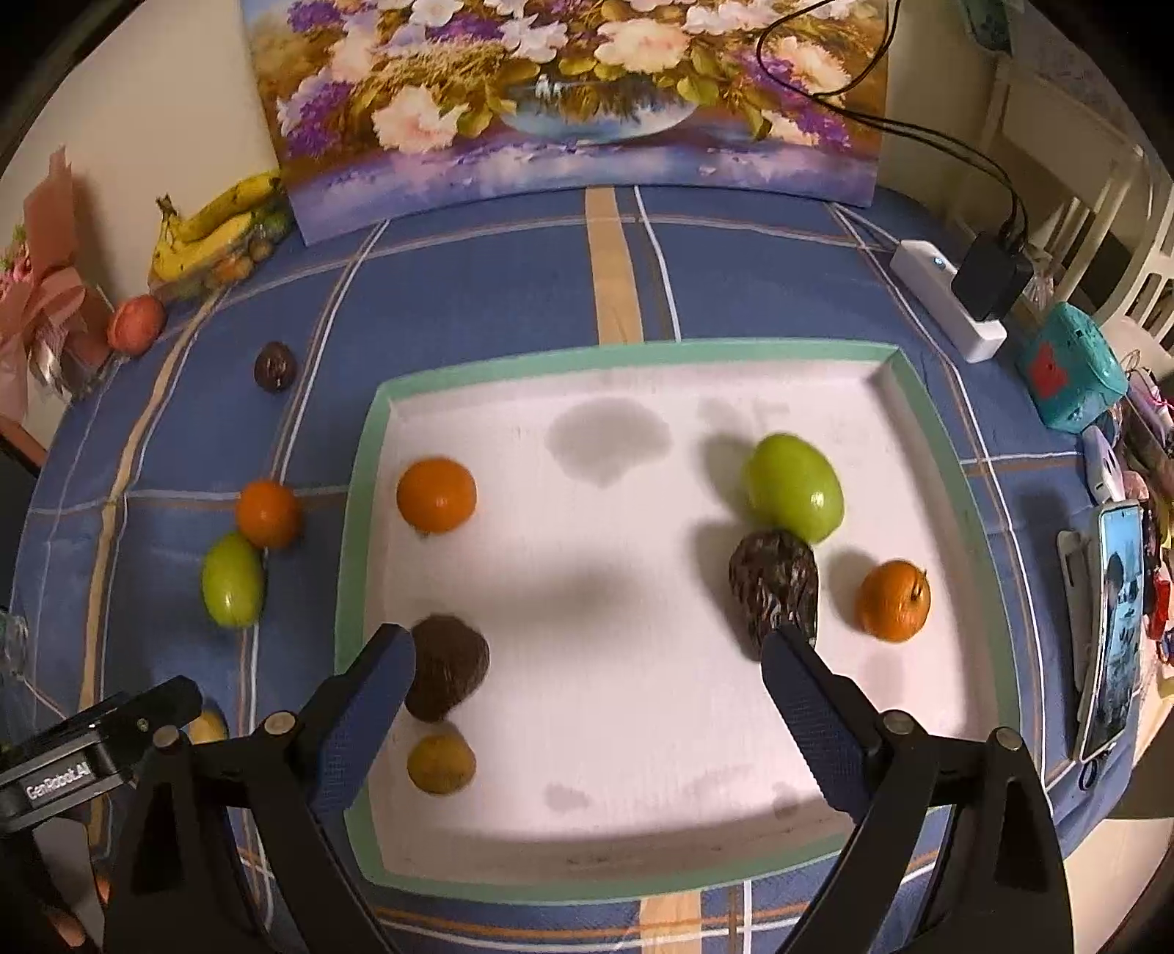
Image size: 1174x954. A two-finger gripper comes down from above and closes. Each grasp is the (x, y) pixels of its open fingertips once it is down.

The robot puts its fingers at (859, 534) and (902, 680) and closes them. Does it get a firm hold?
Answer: Yes

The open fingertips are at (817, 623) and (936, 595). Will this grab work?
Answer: Yes

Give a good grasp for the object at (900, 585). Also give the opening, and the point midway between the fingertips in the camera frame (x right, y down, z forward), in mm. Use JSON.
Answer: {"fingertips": [[862, 547], [900, 666]], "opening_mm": 57, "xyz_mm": [130, 45, 162]}

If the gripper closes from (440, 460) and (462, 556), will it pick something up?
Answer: Yes

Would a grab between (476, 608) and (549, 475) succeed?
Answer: No

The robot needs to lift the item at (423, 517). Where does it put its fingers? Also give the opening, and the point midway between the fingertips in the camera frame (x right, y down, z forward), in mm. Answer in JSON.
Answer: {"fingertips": [[398, 547], [493, 467]], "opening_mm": 56, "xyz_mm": [-62, 2, 194]}

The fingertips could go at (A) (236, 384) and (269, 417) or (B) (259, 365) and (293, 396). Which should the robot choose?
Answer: B

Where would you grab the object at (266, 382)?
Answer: [[252, 402], [307, 348]]

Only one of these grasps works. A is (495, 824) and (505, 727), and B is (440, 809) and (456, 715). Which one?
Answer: B

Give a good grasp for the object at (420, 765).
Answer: [[425, 710], [473, 814]]

